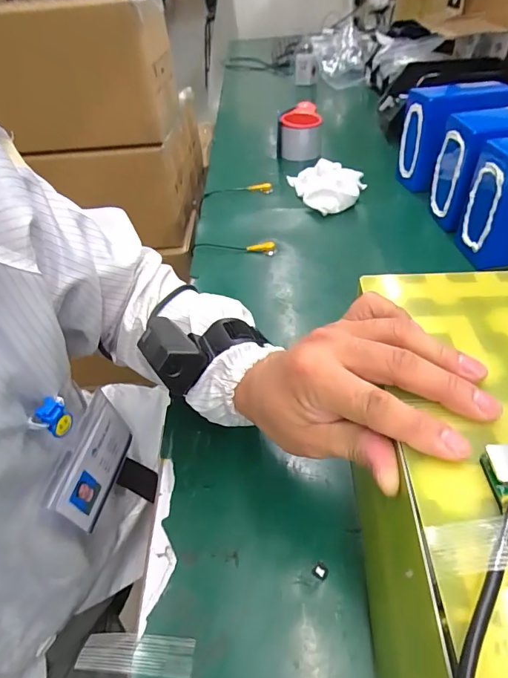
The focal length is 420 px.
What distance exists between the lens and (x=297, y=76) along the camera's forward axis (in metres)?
1.502

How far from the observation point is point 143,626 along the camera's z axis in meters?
0.278

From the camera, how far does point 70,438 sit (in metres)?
0.330

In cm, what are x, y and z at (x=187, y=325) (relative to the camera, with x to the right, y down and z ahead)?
(-5.5, -1.1, 34.3)

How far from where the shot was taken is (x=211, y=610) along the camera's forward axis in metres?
0.282

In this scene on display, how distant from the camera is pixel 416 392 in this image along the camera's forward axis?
212 mm

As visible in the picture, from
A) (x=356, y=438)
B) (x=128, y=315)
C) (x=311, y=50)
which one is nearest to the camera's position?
(x=356, y=438)

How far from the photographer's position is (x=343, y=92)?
1.376 metres

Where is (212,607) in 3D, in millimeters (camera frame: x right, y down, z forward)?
(-28, 181, 284)

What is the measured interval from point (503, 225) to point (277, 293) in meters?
0.290

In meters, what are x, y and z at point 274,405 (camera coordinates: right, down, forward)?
(0.012, 0.039, 0.240)

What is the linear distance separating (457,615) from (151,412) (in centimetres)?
47.9

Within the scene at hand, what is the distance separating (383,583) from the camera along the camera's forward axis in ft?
0.876

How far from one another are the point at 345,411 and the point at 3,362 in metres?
0.205

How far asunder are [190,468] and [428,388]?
22.5cm

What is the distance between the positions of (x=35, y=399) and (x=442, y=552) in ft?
0.871

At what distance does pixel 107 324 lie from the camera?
0.374 meters

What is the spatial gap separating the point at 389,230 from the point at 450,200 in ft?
0.308

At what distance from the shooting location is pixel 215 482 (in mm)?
349

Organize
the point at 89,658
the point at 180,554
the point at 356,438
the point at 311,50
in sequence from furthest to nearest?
the point at 311,50 > the point at 180,554 > the point at 89,658 > the point at 356,438

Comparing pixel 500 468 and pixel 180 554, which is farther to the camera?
pixel 180 554

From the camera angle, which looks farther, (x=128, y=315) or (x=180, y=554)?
(x=128, y=315)

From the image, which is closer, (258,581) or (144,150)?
(258,581)
